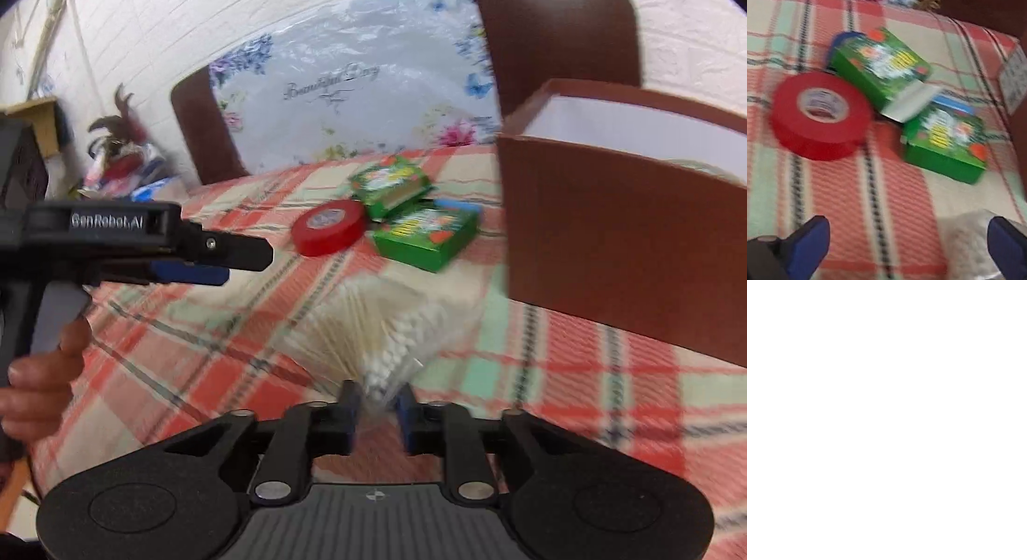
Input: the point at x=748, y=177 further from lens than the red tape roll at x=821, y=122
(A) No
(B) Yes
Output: (A)
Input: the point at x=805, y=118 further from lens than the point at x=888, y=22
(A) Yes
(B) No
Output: (B)
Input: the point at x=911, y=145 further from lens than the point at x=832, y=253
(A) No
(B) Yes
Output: (B)
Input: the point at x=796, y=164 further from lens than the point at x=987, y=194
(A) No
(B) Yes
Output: (A)
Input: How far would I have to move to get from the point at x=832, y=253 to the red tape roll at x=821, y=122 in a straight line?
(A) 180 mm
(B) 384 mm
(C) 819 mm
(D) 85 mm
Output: (D)
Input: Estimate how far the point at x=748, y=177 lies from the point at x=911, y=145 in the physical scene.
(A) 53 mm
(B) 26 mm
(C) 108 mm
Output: (C)
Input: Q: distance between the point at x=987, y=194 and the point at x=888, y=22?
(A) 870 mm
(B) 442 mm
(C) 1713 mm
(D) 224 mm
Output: (D)
